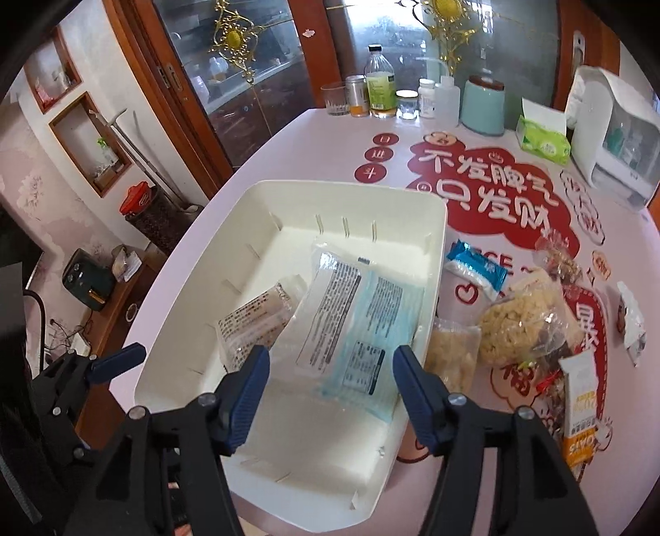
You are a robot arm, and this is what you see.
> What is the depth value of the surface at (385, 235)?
Estimated at 0.31 m.
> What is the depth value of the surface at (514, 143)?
Estimated at 0.40 m.
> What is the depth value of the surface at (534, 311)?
Estimated at 0.18 m.
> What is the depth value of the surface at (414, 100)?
Estimated at 0.47 m.
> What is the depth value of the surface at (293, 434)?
Estimated at 0.22 m.
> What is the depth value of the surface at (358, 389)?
Estimated at 0.20 m.
